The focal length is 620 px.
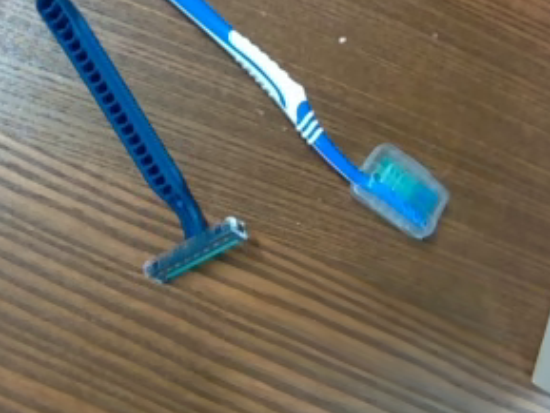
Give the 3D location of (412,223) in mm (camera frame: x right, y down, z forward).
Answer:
(54, 7, 245)

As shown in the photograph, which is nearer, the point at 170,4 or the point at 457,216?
the point at 170,4

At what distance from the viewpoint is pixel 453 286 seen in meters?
0.259

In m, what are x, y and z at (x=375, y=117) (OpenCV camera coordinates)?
(0.040, -0.036, 0.252)

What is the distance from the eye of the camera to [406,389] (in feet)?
0.843

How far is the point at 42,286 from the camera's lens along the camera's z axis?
0.765 feet

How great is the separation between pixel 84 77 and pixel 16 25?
0.106ft

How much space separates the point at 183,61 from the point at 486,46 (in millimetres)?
123

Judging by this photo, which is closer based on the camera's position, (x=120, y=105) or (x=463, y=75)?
(x=120, y=105)

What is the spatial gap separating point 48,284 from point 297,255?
98mm

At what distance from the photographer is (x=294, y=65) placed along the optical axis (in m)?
0.246

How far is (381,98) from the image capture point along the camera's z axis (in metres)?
0.252

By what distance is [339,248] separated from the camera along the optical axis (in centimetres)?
25.1

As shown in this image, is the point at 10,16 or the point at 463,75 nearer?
the point at 10,16

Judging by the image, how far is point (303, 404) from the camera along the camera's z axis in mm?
250

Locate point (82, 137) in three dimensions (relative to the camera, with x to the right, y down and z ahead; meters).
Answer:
(-0.073, -0.026, 0.234)

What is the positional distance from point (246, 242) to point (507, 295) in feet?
0.372

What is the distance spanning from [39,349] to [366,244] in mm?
136

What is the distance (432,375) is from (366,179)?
0.089 m

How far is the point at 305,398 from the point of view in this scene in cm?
25.0

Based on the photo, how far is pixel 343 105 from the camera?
250 mm
